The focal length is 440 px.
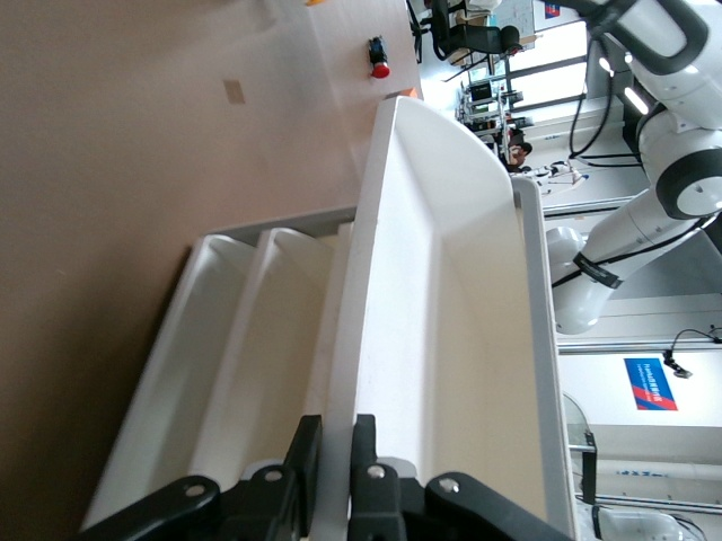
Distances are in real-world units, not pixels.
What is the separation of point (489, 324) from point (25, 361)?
30.3 cm

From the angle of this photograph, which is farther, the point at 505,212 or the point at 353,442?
the point at 505,212

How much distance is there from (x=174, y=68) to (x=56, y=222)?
185 millimetres

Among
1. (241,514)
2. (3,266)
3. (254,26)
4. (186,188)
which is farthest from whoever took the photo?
(254,26)

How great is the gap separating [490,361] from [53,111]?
344 millimetres

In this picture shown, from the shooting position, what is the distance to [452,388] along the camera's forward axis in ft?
0.94

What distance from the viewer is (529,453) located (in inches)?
9.84

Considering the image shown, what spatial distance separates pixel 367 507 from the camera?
3.85 inches

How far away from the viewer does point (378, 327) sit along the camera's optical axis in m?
0.23

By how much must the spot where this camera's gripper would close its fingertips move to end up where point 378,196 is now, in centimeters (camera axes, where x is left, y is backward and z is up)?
(-1.7, -3.9, 9.9)

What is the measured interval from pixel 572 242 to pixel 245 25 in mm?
676

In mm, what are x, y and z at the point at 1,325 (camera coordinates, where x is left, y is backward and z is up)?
(201, -240, -28)

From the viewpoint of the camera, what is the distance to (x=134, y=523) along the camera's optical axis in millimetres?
97

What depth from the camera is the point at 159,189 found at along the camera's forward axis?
0.35 meters

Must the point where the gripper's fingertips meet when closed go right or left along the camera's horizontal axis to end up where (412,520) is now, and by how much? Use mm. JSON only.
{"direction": "right", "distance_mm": 22}

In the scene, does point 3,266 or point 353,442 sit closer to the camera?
point 353,442

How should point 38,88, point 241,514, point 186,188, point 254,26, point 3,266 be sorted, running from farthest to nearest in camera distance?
1. point 254,26
2. point 186,188
3. point 38,88
4. point 3,266
5. point 241,514

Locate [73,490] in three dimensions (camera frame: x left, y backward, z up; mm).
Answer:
(180, -268, -134)

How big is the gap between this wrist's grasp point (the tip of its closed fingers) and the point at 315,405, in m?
0.03

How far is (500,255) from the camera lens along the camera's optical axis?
311 mm

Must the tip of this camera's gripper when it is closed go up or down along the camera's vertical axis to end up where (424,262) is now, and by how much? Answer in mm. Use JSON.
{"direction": "up", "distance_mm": 71}

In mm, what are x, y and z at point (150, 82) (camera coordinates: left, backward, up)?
(175, -355, 158)

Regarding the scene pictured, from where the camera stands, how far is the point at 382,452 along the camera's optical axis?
20.9cm

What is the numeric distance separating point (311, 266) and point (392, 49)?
921 mm

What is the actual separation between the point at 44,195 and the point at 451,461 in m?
0.30

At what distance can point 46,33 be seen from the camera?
0.28 m

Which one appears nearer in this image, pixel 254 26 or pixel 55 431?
pixel 55 431
